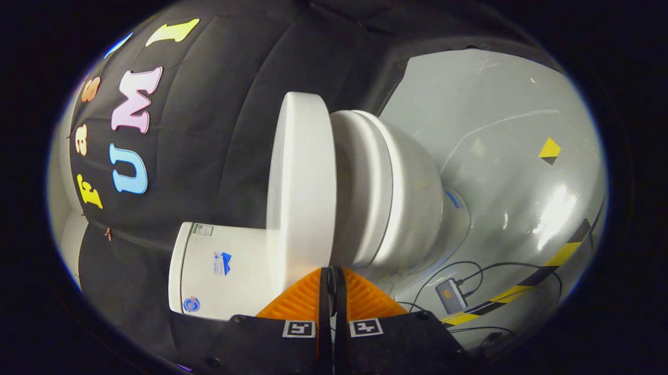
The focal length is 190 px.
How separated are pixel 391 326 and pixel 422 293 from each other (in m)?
0.41

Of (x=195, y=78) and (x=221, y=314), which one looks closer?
(x=221, y=314)

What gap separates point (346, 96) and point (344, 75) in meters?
0.10

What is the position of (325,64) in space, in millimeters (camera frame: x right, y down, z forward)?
(-28, -532, 575)

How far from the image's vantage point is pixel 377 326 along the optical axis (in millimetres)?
59

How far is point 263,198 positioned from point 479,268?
0.91 metres

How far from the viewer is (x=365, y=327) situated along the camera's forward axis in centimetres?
5.9

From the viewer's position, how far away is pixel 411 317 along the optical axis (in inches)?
2.44

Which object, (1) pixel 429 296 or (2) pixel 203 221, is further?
(2) pixel 203 221

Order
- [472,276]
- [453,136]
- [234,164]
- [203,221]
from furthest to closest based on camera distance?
[203,221] → [234,164] → [453,136] → [472,276]

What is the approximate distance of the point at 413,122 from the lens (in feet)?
1.78

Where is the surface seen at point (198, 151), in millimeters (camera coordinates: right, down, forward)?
(-553, -174, 632)

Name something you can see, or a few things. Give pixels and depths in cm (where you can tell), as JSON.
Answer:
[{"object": "tank", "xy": [216, 271], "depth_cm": 35.8}, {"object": "toilet lid", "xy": [301, 186]}]

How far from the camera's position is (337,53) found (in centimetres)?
55.6

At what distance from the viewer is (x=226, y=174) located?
74.8 cm

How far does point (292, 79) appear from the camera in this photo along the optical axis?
1.912ft

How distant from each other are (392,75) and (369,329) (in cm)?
88.3

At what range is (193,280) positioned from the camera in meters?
0.30
